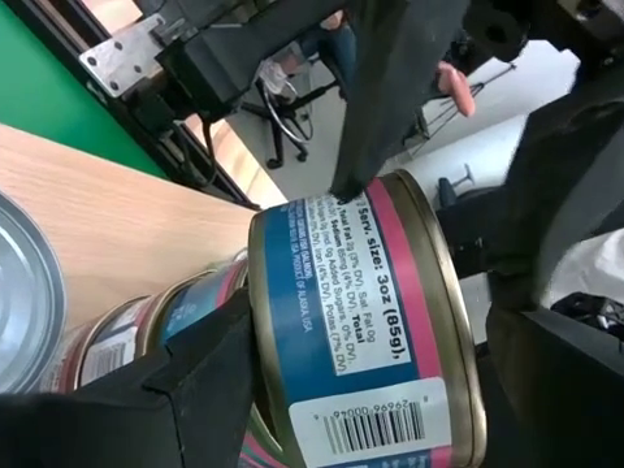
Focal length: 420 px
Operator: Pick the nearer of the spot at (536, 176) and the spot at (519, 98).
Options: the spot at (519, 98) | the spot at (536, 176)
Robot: the spot at (536, 176)
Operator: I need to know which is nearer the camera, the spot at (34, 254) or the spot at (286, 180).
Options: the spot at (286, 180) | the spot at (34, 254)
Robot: the spot at (34, 254)
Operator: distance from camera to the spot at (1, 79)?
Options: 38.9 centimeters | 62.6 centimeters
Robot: 38.9 centimeters
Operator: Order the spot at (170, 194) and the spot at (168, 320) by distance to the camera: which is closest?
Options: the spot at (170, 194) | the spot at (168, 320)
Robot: the spot at (168, 320)
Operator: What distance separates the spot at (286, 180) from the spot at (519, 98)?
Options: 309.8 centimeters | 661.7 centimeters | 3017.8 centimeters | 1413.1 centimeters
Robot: 309.8 centimeters
